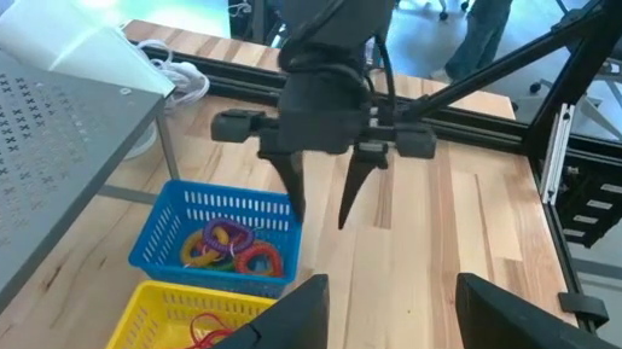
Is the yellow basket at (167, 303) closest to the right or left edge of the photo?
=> Left
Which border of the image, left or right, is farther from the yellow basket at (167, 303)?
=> Right
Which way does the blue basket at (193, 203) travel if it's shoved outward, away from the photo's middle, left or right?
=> Left
